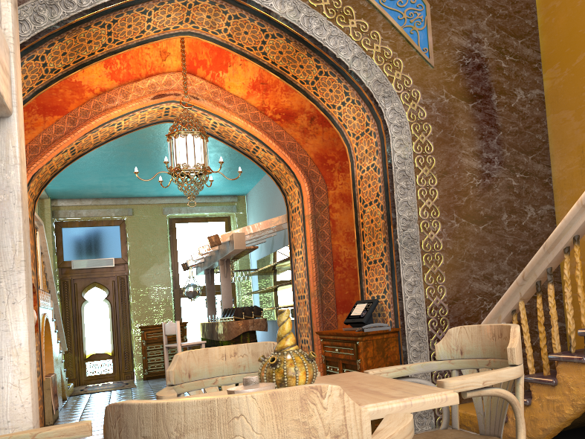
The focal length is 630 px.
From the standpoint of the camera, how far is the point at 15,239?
3.57 meters

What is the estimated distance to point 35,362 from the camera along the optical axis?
12.1 feet

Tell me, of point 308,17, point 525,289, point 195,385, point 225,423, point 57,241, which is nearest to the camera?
point 225,423

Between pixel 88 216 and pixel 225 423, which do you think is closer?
pixel 225 423

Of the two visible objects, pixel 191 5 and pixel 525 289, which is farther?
pixel 191 5

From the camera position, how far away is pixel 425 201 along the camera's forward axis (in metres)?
6.52

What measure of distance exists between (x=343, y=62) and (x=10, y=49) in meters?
3.48

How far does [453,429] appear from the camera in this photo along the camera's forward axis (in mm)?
2955

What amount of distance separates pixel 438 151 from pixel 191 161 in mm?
3111

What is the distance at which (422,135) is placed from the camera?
6.62m

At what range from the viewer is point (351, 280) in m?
9.55

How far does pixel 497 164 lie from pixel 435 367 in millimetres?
4271

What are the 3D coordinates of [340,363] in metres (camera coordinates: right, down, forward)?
(0.53, 1.56, 6.82)

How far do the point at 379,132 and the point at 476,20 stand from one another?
176 cm

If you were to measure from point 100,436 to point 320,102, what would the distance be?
4865mm

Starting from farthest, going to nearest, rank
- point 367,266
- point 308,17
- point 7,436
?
1. point 367,266
2. point 308,17
3. point 7,436

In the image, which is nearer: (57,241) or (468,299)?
(468,299)

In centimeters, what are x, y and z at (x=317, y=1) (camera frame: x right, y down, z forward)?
(23, -215, 655)

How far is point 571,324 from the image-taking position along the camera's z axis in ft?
14.4

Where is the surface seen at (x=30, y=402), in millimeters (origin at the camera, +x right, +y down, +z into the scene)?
(-1294, 935, 3466)

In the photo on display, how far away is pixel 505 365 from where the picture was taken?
9.14ft

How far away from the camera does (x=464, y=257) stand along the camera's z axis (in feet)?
21.4

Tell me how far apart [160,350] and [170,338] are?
0.34 m
